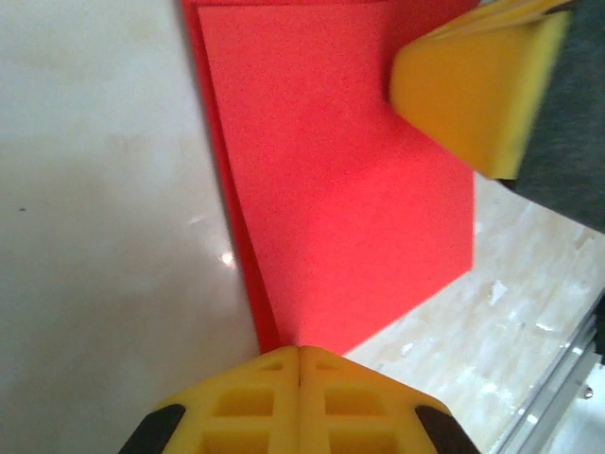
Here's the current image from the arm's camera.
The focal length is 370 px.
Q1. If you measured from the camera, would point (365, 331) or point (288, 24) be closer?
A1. Point (288, 24), by the look of it.

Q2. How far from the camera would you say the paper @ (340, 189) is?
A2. Roughly 100 mm from the viewpoint.

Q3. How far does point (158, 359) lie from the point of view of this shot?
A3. The depth is 80 mm.

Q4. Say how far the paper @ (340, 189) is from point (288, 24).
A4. It comes to 42 mm.

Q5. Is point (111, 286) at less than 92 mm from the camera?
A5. yes

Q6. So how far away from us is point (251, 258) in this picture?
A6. I'd say 89 mm.

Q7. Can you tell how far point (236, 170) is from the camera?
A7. Estimated at 81 mm.

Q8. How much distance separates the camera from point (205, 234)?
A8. Its depth is about 81 mm.

